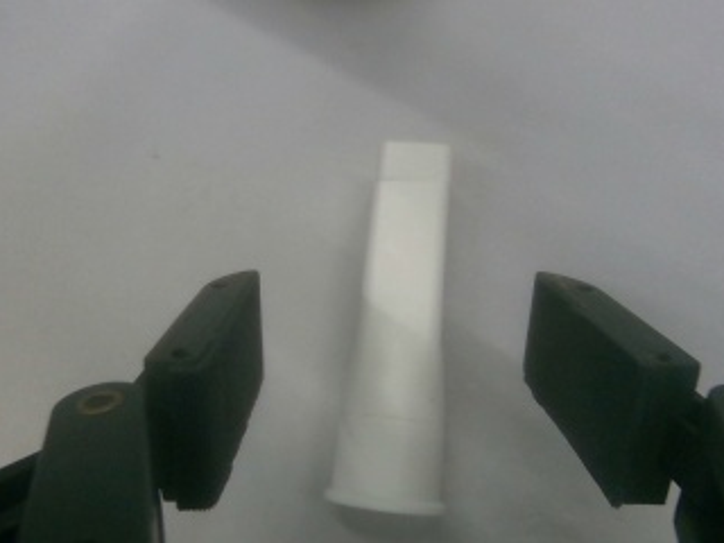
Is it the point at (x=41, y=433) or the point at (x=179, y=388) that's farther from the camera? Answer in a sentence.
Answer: The point at (x=41, y=433) is more distant.
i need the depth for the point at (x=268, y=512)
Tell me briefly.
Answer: Around 123 millimeters.
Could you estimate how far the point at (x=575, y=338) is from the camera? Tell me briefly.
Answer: Roughly 83 millimeters from the viewpoint.
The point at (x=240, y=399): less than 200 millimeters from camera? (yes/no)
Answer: yes
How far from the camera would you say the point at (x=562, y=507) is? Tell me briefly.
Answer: 119 millimeters.
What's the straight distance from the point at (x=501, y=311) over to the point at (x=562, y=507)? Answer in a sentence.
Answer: It's about 50 millimeters.
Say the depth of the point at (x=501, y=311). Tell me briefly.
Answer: Around 134 millimeters.
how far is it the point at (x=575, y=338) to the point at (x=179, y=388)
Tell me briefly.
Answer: About 63 millimeters, straight-line.
